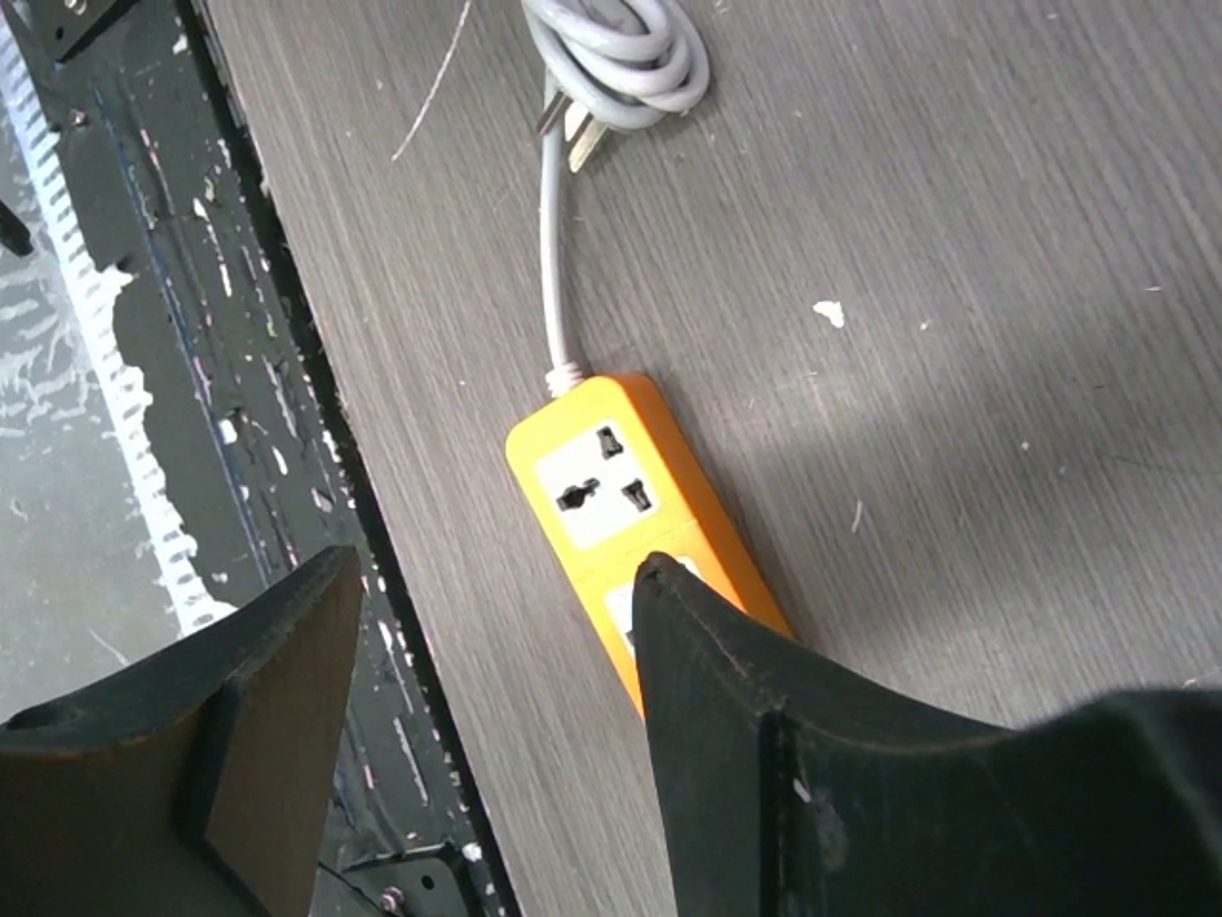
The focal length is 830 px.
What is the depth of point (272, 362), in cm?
36.9
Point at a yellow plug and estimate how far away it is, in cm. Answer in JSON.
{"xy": [598, 453], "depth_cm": 26.7}
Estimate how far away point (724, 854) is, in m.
0.08
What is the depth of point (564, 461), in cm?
27.2
